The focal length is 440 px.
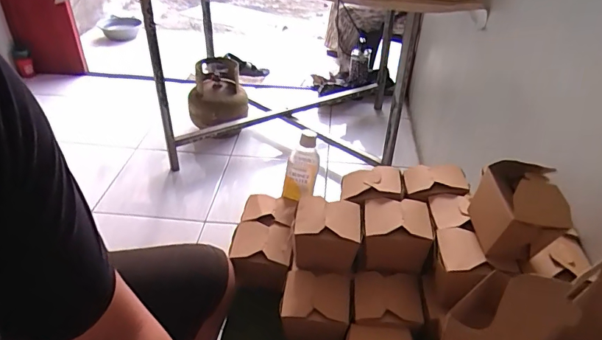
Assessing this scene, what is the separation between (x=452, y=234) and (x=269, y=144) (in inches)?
59.39

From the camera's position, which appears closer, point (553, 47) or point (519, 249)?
point (519, 249)

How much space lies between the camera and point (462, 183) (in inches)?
28.23

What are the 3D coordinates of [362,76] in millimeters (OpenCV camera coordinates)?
(325, -495, 2344)

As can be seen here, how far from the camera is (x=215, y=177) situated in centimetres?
197.1

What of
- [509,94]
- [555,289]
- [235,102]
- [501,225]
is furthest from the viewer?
[235,102]

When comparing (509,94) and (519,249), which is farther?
(509,94)

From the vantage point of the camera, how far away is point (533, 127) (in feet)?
4.967

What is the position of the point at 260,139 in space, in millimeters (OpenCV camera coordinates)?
(-191, -144, 2106)

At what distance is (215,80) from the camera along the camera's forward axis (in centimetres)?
201.3

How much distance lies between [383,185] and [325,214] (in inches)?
4.69

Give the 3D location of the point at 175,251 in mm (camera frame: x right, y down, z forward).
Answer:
(-191, 124, 673)

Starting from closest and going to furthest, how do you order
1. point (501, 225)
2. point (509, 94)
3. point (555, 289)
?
point (555, 289), point (501, 225), point (509, 94)

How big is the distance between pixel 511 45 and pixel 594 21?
8.91 inches

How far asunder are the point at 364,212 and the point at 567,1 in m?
0.753

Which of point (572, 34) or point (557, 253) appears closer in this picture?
point (557, 253)

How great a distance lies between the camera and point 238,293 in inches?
27.48

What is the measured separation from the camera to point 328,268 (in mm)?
691

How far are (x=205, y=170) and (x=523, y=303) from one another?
168.1cm

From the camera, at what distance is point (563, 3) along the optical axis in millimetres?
1022

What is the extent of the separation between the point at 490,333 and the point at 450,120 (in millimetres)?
1360

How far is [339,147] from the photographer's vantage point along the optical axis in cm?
178.0

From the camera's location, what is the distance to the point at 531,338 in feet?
1.410
